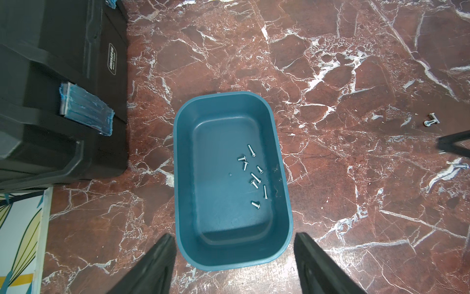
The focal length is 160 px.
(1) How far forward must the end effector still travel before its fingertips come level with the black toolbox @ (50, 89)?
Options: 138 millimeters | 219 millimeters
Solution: 138 millimeters
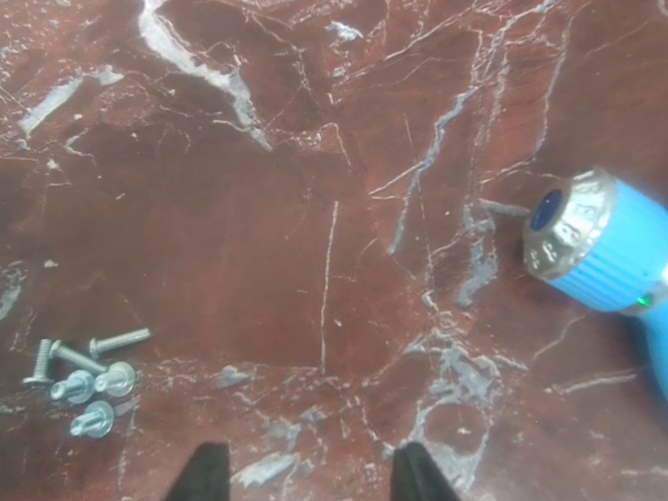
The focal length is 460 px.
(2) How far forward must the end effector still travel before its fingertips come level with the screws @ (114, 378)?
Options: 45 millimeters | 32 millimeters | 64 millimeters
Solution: 64 millimeters
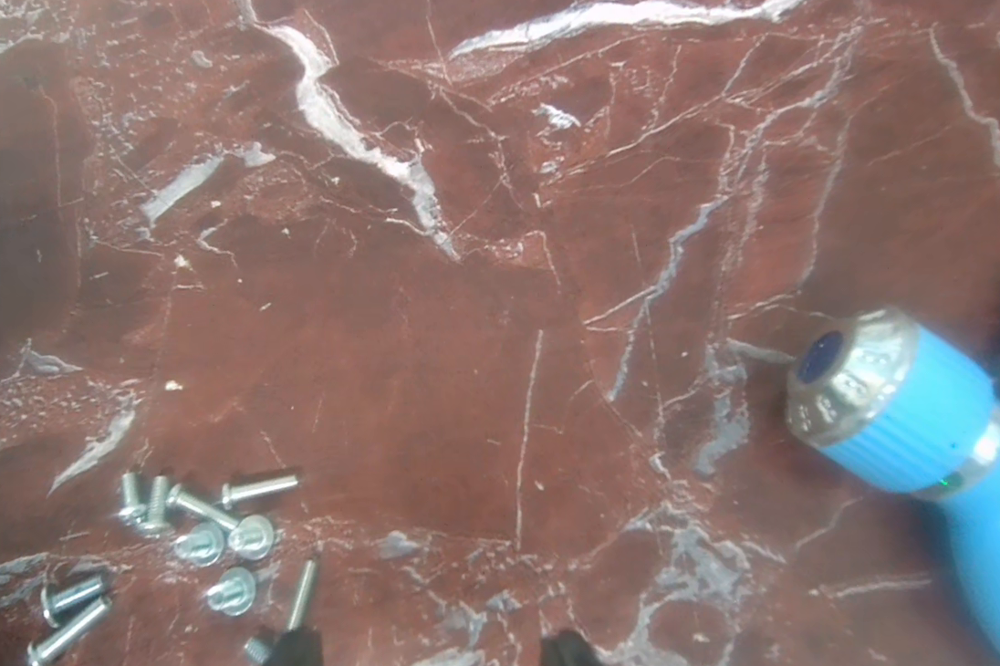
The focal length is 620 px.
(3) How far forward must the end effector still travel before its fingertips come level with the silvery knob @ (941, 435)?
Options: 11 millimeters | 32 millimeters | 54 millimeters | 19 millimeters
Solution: 54 millimeters
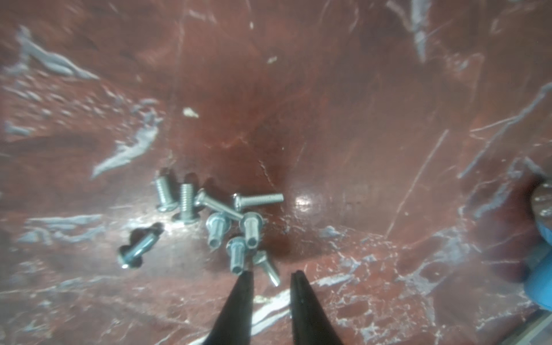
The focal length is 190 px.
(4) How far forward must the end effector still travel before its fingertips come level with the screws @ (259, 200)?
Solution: 11 millimeters
